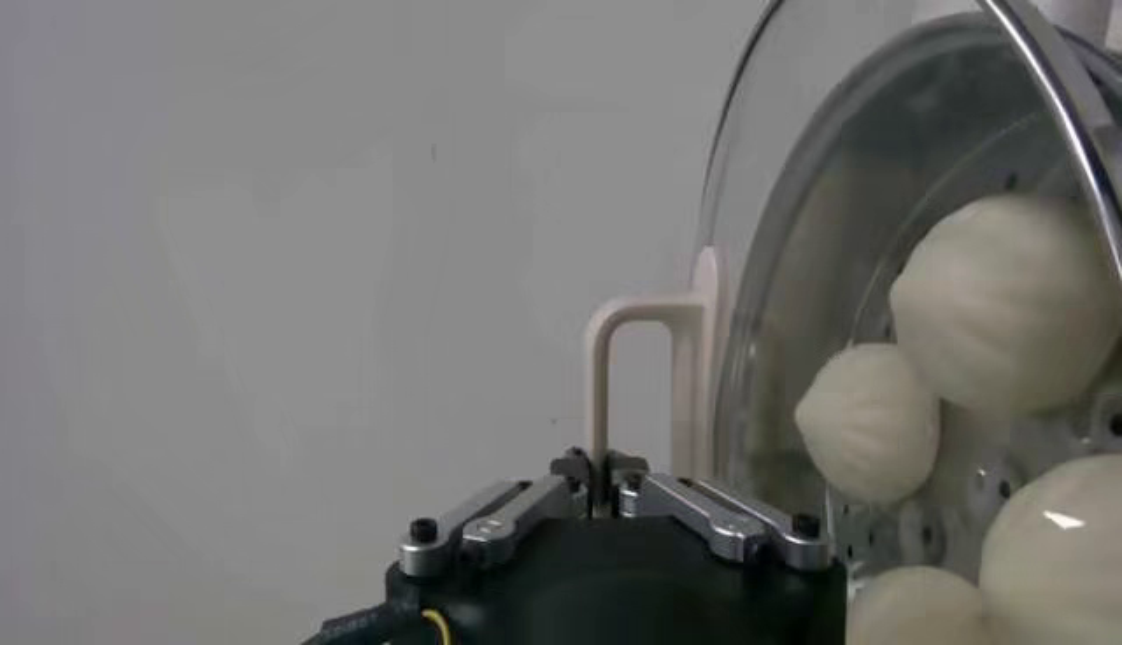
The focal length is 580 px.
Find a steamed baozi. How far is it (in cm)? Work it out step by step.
Pixel: (1010, 300)
Edges: (940, 396), (1072, 226)
Size in the image = √((1072 − 940)² + (396 − 226)²) = 215 px
Actual size ≈ 7.2 cm
Distance = focal length × actual size ÷ size in the image = 580 × 7.2 ÷ 215 = 19.4 cm
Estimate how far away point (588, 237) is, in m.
0.516
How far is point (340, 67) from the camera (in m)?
0.514
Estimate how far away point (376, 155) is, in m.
0.517
